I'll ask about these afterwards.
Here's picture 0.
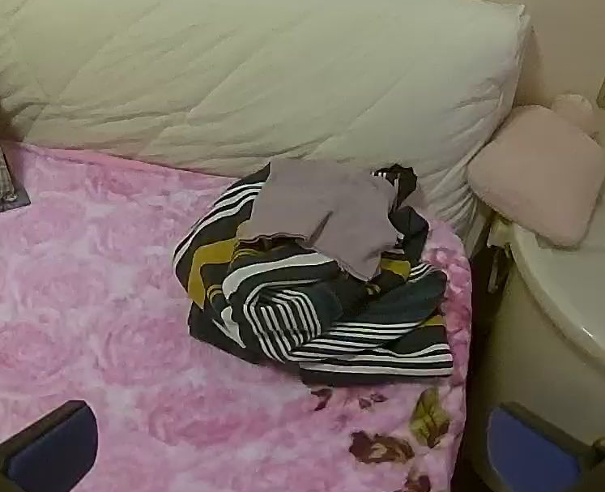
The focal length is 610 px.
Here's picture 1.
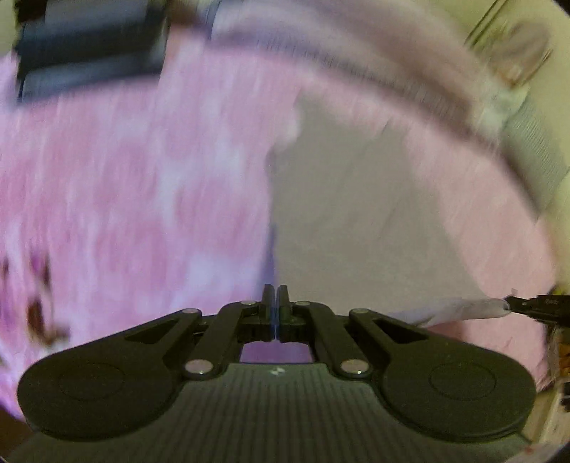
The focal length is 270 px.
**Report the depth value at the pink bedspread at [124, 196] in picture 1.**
29.7 cm

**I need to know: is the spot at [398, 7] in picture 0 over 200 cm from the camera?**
no

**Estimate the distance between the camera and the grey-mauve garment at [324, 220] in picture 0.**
62.5 cm

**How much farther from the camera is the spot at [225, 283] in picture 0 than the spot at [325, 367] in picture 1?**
50.6 cm

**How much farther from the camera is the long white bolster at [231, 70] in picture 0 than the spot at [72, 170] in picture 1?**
48.5 cm

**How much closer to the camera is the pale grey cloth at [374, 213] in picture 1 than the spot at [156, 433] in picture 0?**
12.9 cm

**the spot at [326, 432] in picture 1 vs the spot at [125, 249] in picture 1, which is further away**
the spot at [125, 249] in picture 1

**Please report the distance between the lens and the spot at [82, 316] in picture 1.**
21.5 cm

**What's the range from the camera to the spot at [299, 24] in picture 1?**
46.7 cm

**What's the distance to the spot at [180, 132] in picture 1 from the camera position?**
36.9 cm

